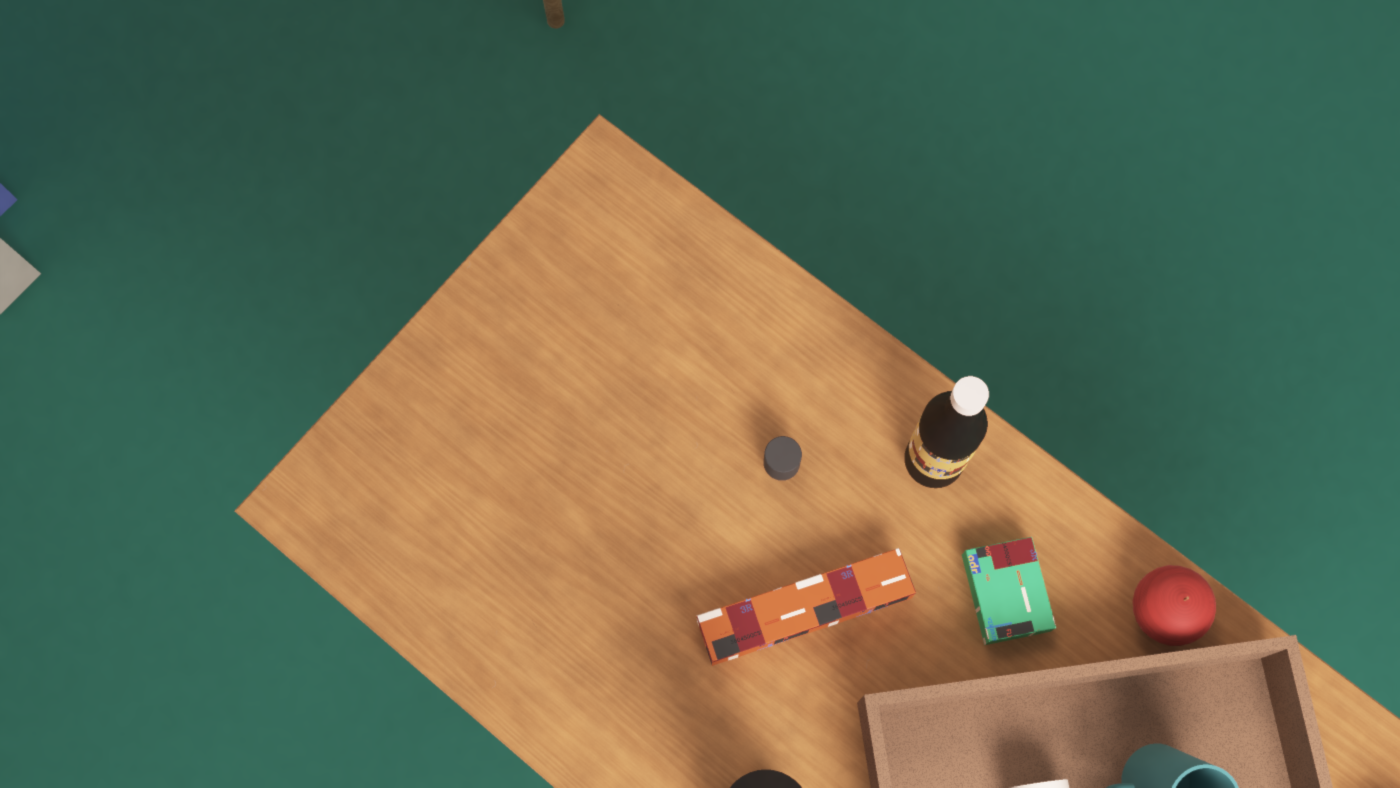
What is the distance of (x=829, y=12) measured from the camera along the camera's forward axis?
8.299 ft

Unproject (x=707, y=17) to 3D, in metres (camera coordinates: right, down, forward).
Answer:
(0.012, -0.603, 2.529)

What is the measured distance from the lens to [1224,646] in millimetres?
1443

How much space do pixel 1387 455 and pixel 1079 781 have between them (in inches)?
43.17

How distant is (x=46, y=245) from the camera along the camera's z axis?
2425 millimetres

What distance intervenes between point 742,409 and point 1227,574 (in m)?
1.02

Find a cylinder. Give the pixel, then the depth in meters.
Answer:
(782, 458), 1.535 meters

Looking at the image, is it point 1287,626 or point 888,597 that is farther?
point 1287,626

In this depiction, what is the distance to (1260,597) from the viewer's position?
2260 mm

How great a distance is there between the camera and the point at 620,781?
1486 mm

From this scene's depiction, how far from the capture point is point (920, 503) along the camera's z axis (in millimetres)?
1559

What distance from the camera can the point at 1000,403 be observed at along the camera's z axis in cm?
234.4

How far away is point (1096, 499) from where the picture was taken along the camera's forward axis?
1.56m

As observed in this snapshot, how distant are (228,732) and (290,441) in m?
0.42

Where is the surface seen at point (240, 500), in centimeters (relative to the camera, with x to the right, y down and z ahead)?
(-67.2, 15.6, 231.0)

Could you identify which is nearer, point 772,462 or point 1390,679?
point 772,462

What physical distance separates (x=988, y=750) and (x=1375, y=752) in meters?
0.36
